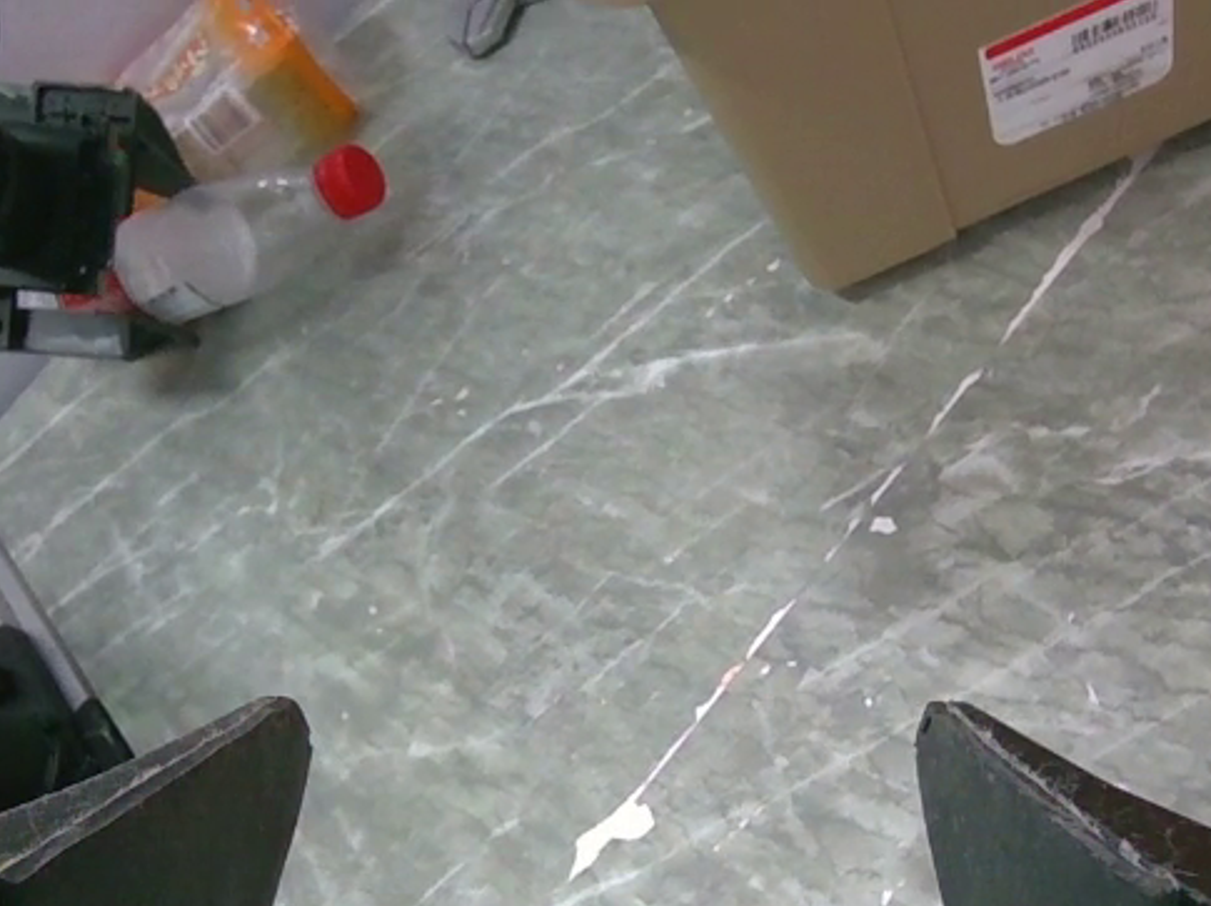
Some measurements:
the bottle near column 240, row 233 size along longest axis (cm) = 14
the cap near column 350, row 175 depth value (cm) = 51
